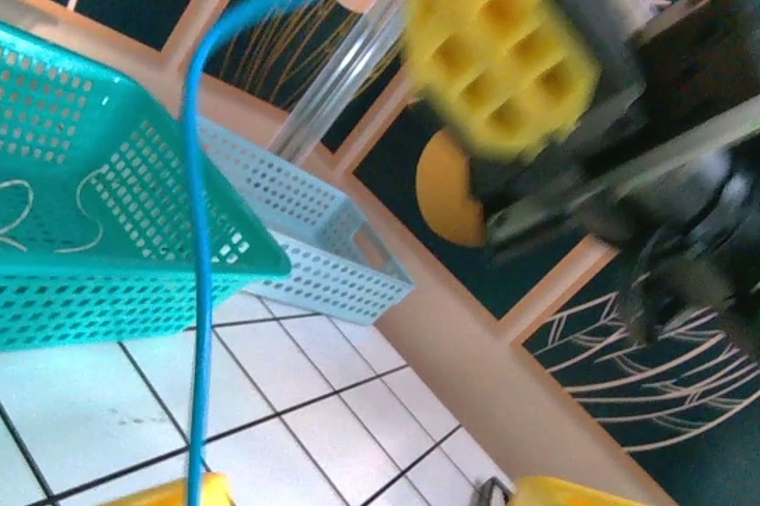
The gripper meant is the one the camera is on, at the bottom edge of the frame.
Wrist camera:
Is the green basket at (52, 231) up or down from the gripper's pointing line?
Down.

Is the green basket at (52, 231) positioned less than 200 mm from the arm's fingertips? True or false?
False.

